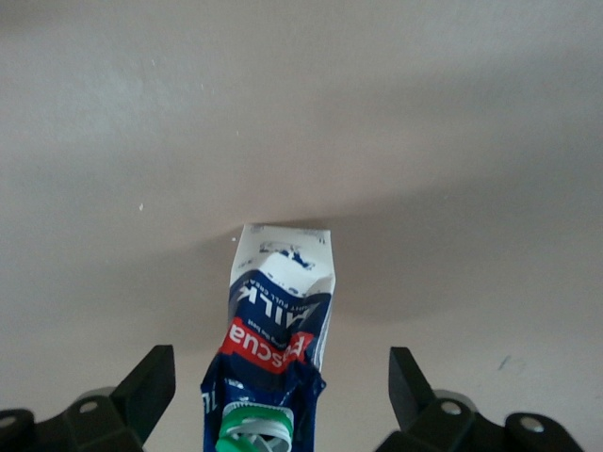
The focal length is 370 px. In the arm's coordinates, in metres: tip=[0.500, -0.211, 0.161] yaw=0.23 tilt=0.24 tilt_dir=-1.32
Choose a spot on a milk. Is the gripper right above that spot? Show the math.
Milk: at (279, 330)
Where the gripper would land: (281, 368)
Gap right in the picture: about -0.002 m
Gap up in the picture: about 0.009 m
Picture right, in the arm's axes = (cos(yaw), sin(yaw)) = (cos(0.23), sin(0.23)) = (0.974, 0.228)
Picture up, in the arm's axes = (-sin(yaw), cos(yaw)) = (-0.228, 0.974)
Move = gap right * picture right + gap up * picture up = -0.002 * (0.974, 0.228) + 0.009 * (-0.228, 0.974) = (-0.004, 0.008) m
New position = tip + move = (0.500, -0.211) + (-0.004, 0.008) = (0.496, -0.203) m
Length of the move = sqrt((-0.004)^2 + 0.008^2) = 0.009 m
Lined up (within 0.02 m)? 0.009 < 0.02, so yes
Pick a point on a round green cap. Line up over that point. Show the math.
Round green cap: at (255, 432)
Where the gripper would land: (281, 368)
Gap right in the picture: about -0.009 m
Gap up in the picture: about -0.005 m
Picture right, in the arm's axes = (cos(yaw), sin(yaw)) = (cos(0.23), sin(0.23)) = (0.974, 0.228)
Picture up, in the arm's axes = (-sin(yaw), cos(yaw)) = (-0.228, 0.974)
Move = gap right * picture right + gap up * picture up = -0.009 * (0.974, 0.228) + (-0.005) * (-0.228, 0.974) = (-0.008, -0.007) m
New position = tip + move = (0.500, -0.211) + (-0.008, -0.007) = (0.492, -0.218) m
Length of the move = sqrt((-0.008)^2 + (-0.007)^2) = 0.011 m
Lined up before moving (within 0.02 m)? 0.011 < 0.02, so yes
